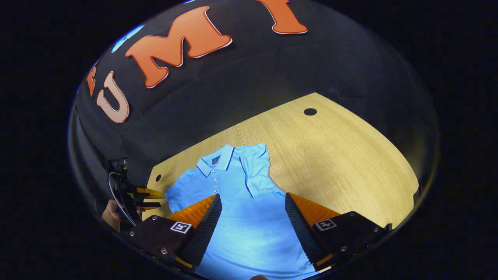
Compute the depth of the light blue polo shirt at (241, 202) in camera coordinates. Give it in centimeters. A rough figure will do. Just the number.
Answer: 28
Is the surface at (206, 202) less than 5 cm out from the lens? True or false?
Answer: false
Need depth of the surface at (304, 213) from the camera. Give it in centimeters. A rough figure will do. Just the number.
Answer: 9
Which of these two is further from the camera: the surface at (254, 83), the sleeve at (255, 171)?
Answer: surface at (254, 83)
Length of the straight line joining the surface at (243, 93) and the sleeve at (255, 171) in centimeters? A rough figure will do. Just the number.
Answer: 32
